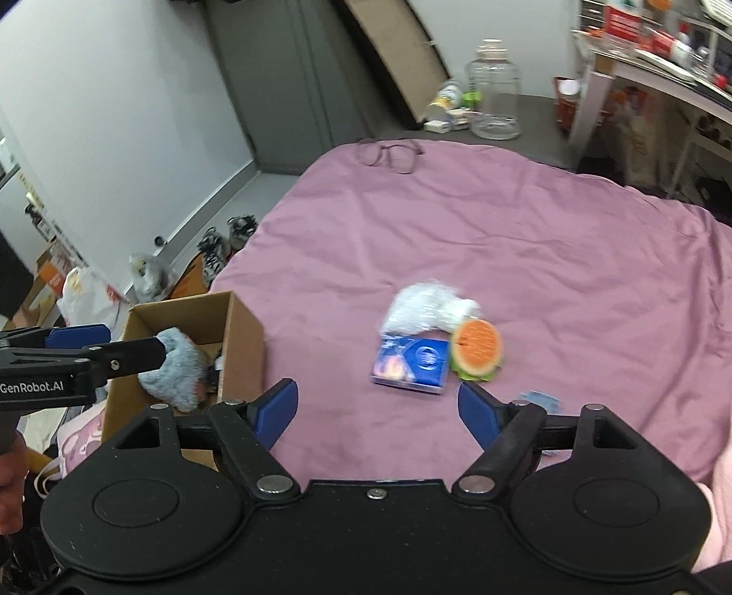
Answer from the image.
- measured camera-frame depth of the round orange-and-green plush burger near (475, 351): 32 centimetres.
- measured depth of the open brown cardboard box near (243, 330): 34 centimetres.
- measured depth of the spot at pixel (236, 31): 104 centimetres.
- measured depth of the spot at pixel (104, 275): 108 centimetres.
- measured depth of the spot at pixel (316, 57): 104 centimetres.
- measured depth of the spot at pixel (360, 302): 42 centimetres.
